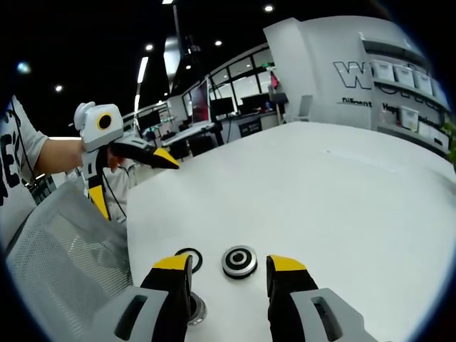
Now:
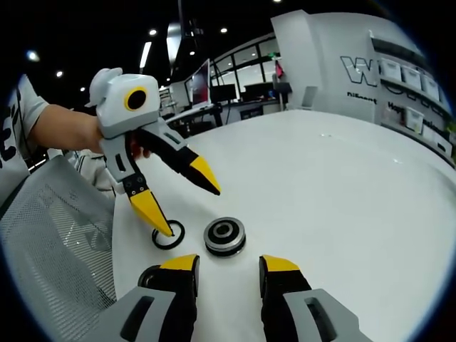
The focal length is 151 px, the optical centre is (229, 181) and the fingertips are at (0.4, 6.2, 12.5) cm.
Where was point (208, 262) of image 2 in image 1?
[225, 283]
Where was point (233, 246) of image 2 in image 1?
[248, 271]
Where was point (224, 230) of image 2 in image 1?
[239, 258]
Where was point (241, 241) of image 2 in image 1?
[254, 266]
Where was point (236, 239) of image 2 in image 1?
[250, 264]
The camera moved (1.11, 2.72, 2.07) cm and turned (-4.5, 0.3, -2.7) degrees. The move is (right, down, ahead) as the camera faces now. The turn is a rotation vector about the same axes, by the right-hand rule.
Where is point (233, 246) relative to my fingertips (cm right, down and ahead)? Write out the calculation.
In image 1: (248, 271)
Lens distortion: too large to triangulate
Depth ≈ 12.9 cm
Right of the camera ≈ 0.4 cm
Down from the camera ≈ 6.0 cm
Offset = (right, down, depth) - fingertips = (0.4, 6.0, 12.9) - (0.4, 6.2, 12.5) = (0.0, -0.2, 0.4) cm
If I closed now, would that point be between the fingertips? yes
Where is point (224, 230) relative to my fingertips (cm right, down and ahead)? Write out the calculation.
In image 1: (239, 258)
Lens distortion: too large to triangulate
Depth ≈ 14.3 cm
Right of the camera ≈ -0.5 cm
Down from the camera ≈ 4.9 cm
Offset = (right, down, depth) - fingertips = (-0.5, 4.9, 14.3) - (0.4, 6.2, 12.5) = (-0.9, -1.3, 1.8) cm
If I closed now, would that point be between the fingertips? no
